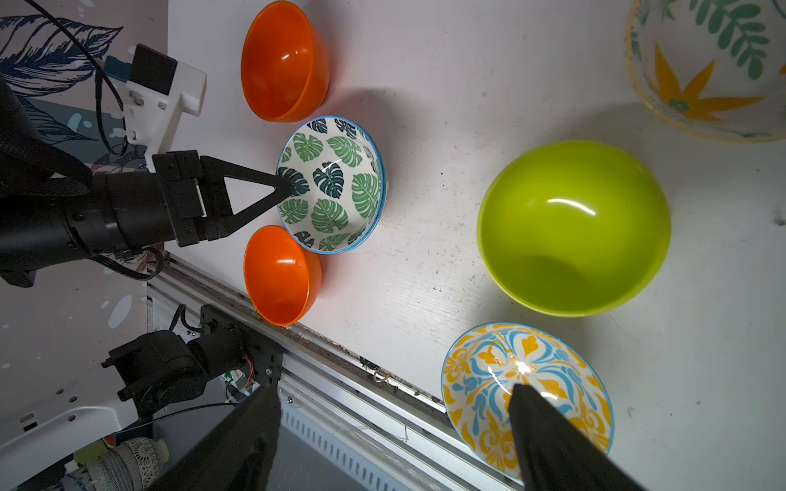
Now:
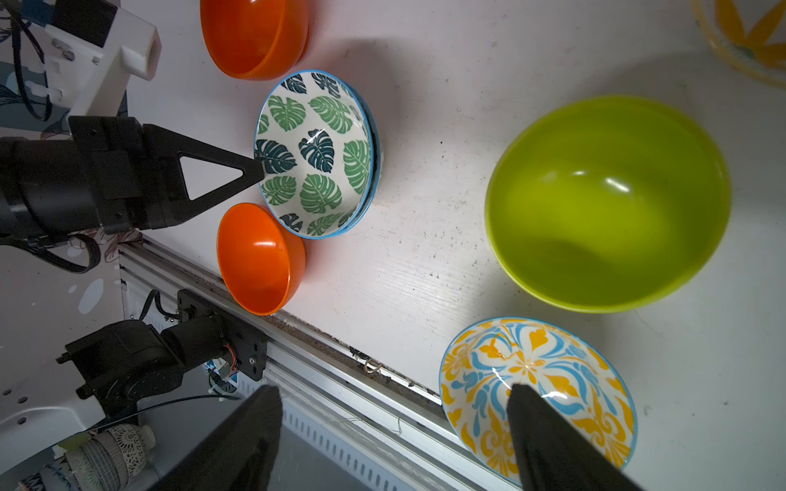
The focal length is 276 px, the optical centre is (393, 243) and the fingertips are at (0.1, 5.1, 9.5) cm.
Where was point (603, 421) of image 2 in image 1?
[588, 418]
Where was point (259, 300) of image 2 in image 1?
[279, 313]
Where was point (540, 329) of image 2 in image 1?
[530, 335]
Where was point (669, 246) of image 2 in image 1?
[629, 259]
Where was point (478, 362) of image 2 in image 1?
[477, 368]
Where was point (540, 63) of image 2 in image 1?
[522, 109]
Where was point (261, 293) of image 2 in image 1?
[281, 305]
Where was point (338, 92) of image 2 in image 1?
[355, 135]
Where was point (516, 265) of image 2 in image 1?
[506, 278]
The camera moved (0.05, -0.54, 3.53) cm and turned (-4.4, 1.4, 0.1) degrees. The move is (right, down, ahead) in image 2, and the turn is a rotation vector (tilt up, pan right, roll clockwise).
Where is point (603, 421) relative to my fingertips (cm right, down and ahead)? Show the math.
In image 1: (588, 418)
Lens distortion: small
With the camera's turn undone = (588, 418) rotated by (4.4, -1.4, -0.1) degrees = (570, 387)
Parallax in y = 387 - 421 = -34 px
Pixels from centre = 387 - 243 = 144 px
Depth = (focal length * move down - pixels from centre * move ahead) / parallax = (276 * (-0.54) - 144 * 3.53) / (-34) = (-149.04 - 508.32) / (-34) = -657.36 / (-34) = 19.3 cm
Right of the camera ~ 14.8 cm
Down from the camera ~ 11.7 cm
Offset = (right, down, depth) - fingertips = (14.8, 11.7, 19.3) - (0.1, 5.1, 9.5) = (14.7, 6.6, 9.8) cm
Between the fingers? no
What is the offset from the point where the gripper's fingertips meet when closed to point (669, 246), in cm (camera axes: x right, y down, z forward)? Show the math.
In image 1: (629, 259)
Lens distortion: small
With the camera's turn undone = (629, 259) rotated by (4.4, -1.4, -0.1) degrees = (617, 237)
Parallax in x = 617 - 669 = -52 px
Pixels from centre = 617 - 393 = 224 px
Depth = (focal length * move right - pixels from centre * move ahead) / parallax = (276 * 0.05 - 224 * 3.53) / (-52) = (13.8 - 790.72) / (-52) = -776.92 / (-52) = 14.9 cm
Right of the camera = (x - centre x) * depth / focal length = (669 - 393) * 14.9 / 276 = 14.9 cm
Down from the camera = (y - centre y) * depth / focal length = (246 - 243) * 14.9 / 276 = 0.2 cm
Offset = (right, down, depth) - fingertips = (14.9, 0.2, 14.9) - (0.1, 5.1, 9.5) = (14.8, -4.9, 5.4) cm
Between the fingers? no
